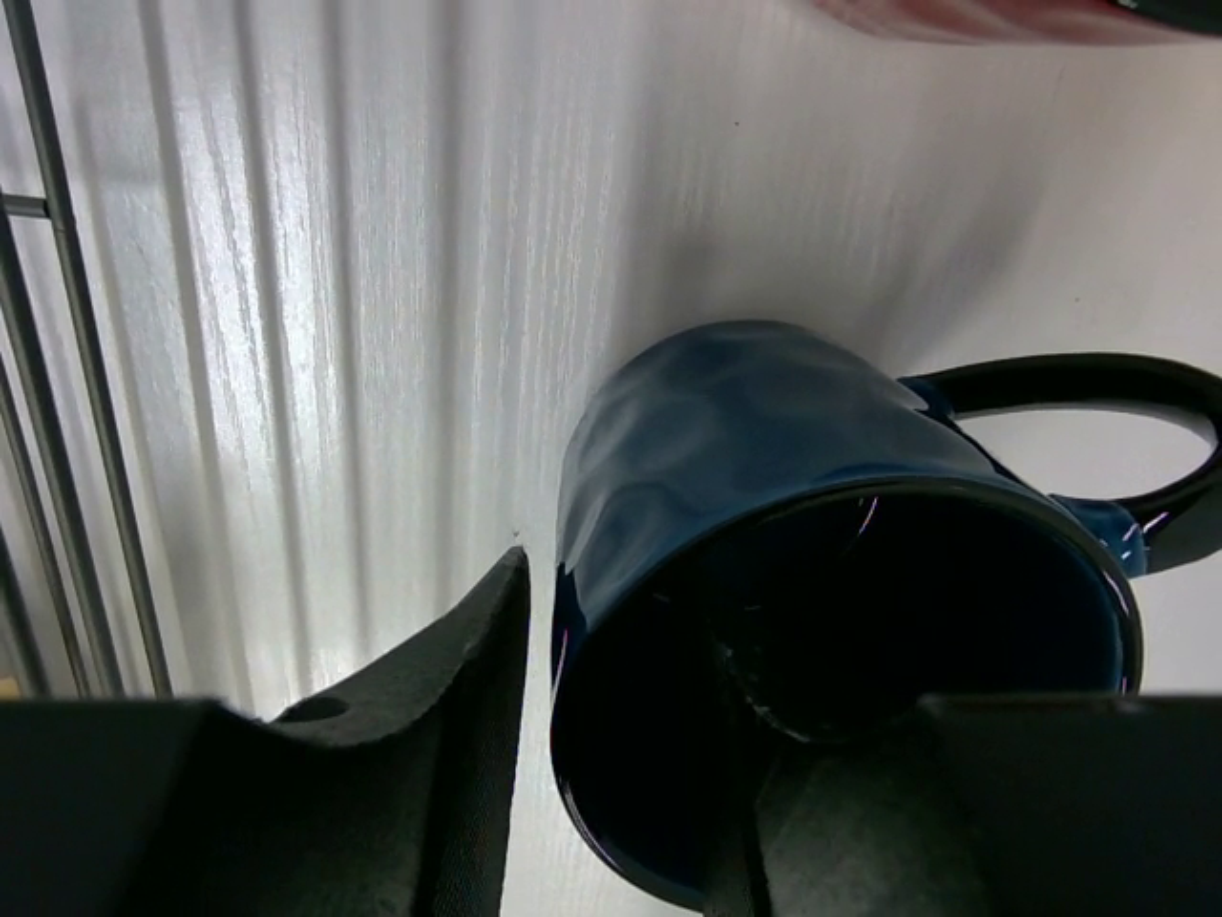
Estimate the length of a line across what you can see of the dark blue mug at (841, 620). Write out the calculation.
True size ≈ 8.4 cm
Edges: (556, 604), (1141, 638)
Size in the image = √((1141 - 556)² + (638 - 604)²) = 586 px
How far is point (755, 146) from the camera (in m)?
0.152
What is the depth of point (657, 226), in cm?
15.8
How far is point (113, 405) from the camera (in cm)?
16.6
